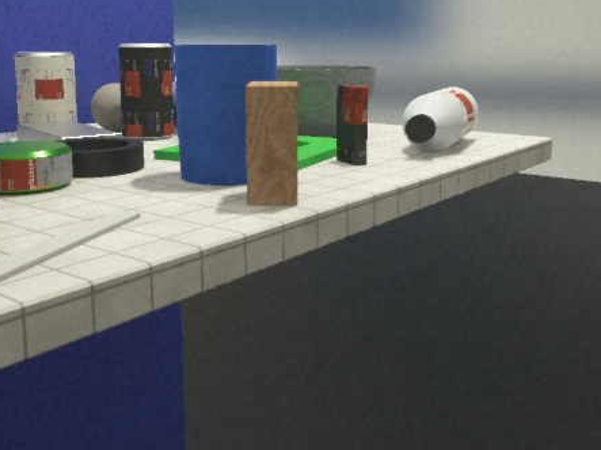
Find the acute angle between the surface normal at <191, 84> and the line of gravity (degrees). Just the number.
90
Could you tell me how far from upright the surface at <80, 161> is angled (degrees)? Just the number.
0
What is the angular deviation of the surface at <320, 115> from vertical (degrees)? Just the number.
32
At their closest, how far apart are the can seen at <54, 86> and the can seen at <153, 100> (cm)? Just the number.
7.1
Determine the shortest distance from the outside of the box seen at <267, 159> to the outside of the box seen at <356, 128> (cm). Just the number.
13.4
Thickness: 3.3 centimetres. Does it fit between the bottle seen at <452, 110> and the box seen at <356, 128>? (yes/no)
yes
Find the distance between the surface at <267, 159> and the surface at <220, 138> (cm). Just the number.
8.8
